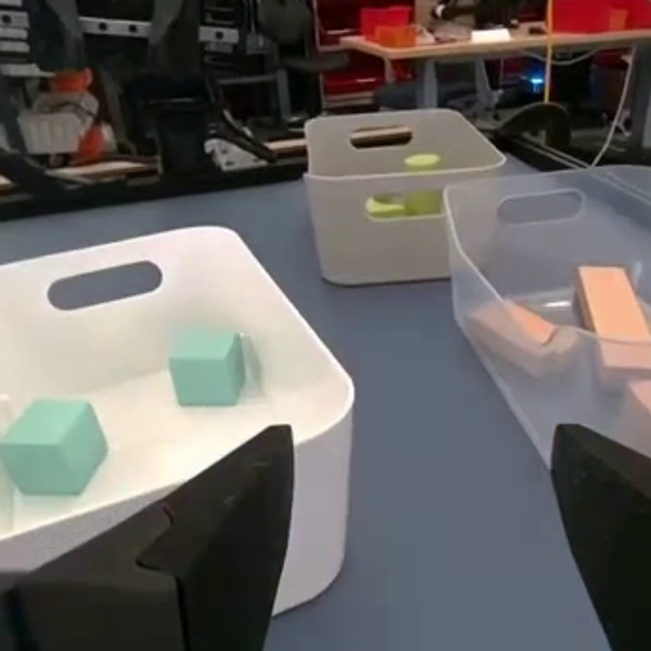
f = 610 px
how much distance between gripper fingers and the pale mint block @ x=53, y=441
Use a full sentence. The gap from the gripper tips to the pale mint block @ x=53, y=441 is around 0.206m.
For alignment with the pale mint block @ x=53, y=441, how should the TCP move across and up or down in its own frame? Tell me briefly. Move 0.142m to the left and 0.073m down.
